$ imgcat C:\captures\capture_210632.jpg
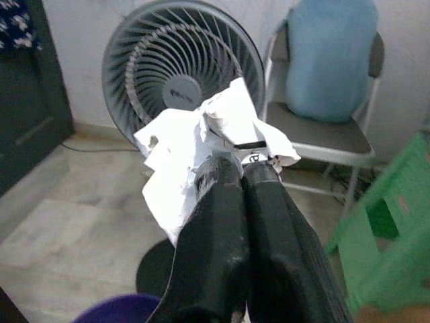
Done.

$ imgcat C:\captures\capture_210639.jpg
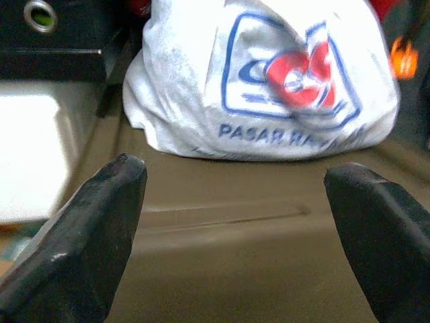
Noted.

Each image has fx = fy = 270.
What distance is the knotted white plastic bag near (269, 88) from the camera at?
about 274 mm

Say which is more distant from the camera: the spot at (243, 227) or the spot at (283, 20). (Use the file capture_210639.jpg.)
the spot at (283, 20)

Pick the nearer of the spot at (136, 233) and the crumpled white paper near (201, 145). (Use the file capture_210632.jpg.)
the crumpled white paper near (201, 145)

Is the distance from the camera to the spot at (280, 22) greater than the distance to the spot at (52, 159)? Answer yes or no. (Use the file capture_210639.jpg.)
no

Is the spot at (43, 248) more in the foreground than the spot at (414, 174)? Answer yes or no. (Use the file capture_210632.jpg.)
no

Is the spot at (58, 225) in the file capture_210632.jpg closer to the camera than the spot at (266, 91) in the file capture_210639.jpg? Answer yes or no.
no

